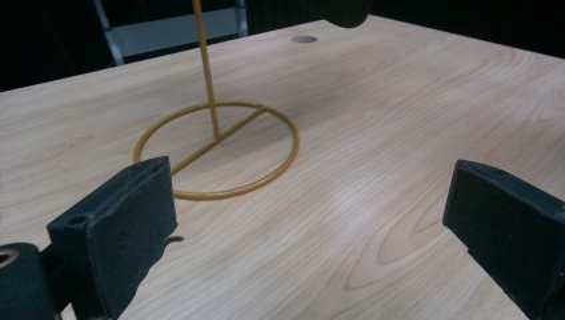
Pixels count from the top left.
How far off is point (493, 139) from whoever took this picture? Tell me briefly.
Answer: Around 0.288 metres.
How far off is point (115, 59) from whoever took this picture? Tell me briefly.
Answer: Around 1.495 metres.
How far off is point (33, 76) from whoever took this picture? Tell me briefly.
Answer: Around 1.483 metres.
How far off is point (397, 156) from whoever took this picture? Tell me briefly.
Answer: Around 0.270 metres.
How far off is point (476, 266) from whoever took this picture? Tell me briefly.
Answer: Around 0.182 metres.
How far off is point (505, 287) from whoever took this picture? Tell me briefly.
Answer: Around 0.071 metres.
